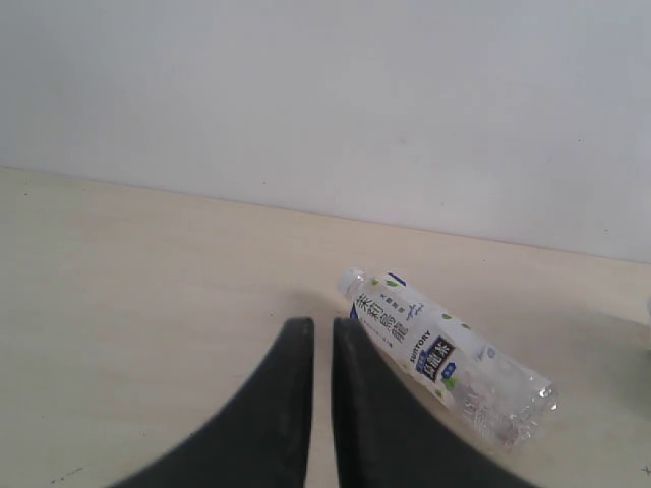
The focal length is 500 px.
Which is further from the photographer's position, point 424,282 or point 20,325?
point 424,282

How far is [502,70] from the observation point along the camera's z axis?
61.5cm

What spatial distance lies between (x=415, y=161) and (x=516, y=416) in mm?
388

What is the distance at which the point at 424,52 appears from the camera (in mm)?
602

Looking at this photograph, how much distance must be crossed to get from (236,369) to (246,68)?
0.367m

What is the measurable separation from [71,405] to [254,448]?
0.342 metres

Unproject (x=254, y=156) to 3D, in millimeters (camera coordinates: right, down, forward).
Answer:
(-92, -87, 666)

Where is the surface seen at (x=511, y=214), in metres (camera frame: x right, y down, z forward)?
(0.267, -0.011, 0.715)

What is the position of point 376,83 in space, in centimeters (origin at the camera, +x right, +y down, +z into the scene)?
(6.6, -17.0, 62.0)

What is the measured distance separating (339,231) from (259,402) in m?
0.598

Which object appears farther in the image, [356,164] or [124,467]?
[356,164]

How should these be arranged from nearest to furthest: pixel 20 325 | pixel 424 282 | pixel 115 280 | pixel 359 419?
pixel 359 419 < pixel 20 325 < pixel 115 280 < pixel 424 282

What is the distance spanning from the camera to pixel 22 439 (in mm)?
319

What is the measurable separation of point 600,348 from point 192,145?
1.750 ft

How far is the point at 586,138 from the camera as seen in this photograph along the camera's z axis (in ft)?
2.169

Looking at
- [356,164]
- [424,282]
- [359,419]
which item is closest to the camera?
[359,419]

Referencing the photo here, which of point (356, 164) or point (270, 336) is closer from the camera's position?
point (270, 336)

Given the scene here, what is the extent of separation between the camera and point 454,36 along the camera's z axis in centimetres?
59.3

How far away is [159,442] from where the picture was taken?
0.335 metres

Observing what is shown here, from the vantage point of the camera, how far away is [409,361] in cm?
40.8

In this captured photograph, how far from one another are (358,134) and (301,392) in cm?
58.3

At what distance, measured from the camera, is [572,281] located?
66.5cm

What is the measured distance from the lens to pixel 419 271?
0.614 metres
